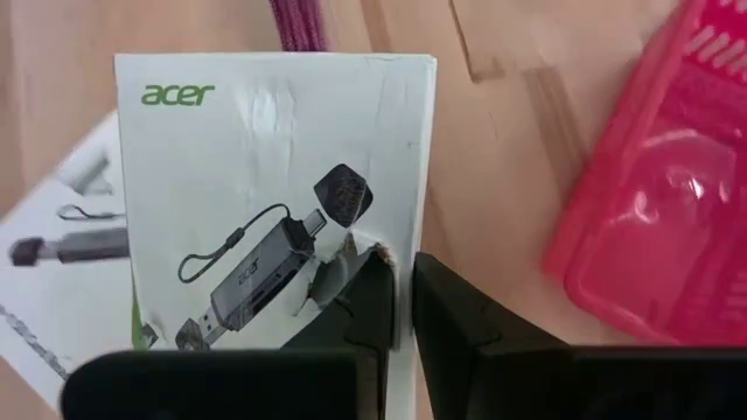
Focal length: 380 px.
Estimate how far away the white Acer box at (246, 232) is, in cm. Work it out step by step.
Real size ≈ 7.9 cm
Edges: (128, 231), (419, 235)
Size in the image = √((419 - 128)² + (235 - 231)²) = 291 px
Distance from the camera = focal length × real size / size in the image = 380 × 7.9 / 291 = 10.3 cm
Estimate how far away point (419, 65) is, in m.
0.090
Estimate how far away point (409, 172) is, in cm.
9.5
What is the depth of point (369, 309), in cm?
7.2
